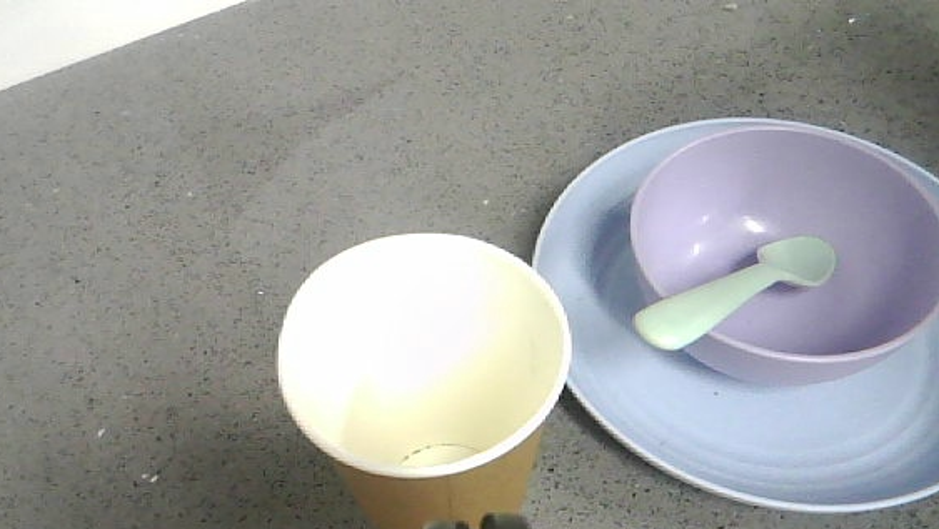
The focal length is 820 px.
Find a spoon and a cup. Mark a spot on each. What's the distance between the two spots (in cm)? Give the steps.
Spoon: pixel (671, 324), depth ≈ 31.5 cm
Cup: pixel (426, 342), depth ≈ 29.6 cm
Offset in the image plane ≈ 9.3 cm
Depth offset = 31.5 − 29.6 = 1.9 cm
Total distance = √(offset in the image plane² + depth offset²) = √(9.3² + 1.9²) = 9.5 cm
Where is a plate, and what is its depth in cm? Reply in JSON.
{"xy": [878, 438], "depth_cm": 35.8}
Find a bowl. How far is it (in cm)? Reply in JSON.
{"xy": [748, 187], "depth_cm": 40.8}
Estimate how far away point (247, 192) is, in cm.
46.9
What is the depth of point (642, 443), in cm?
34.9
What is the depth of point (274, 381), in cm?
39.7
